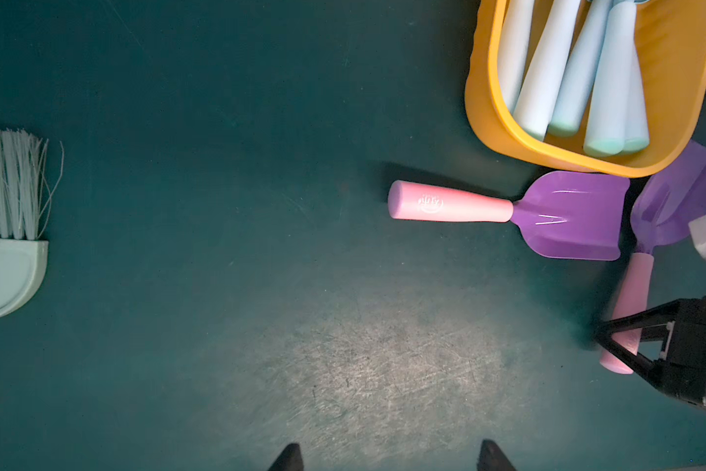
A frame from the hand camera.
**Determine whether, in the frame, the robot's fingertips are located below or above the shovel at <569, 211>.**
In the frame, the robot's fingertips are below the shovel at <569, 211>.

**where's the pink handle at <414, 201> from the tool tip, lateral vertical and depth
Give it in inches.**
About 0.6 inches to the right, 0.4 inches up and 6.3 inches forward.

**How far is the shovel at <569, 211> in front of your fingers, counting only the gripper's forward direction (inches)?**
That'd be 8.1 inches.

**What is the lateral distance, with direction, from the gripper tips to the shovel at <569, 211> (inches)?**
It comes to 6.0 inches to the right.

